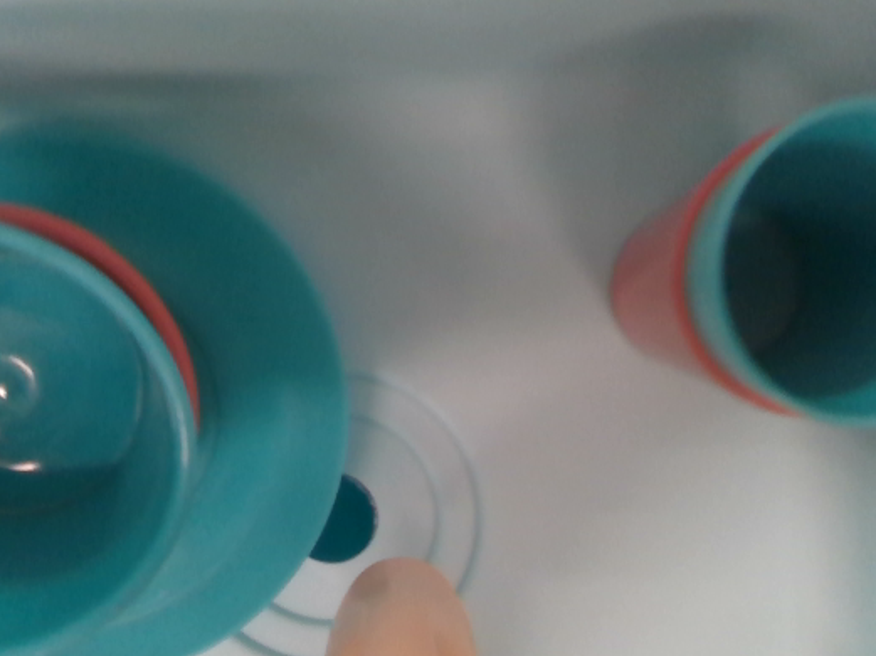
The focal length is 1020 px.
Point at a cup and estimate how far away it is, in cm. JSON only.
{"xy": [782, 285], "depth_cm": 18.5}
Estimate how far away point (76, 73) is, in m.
0.169
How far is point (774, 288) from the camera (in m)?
0.186
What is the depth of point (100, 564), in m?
0.148
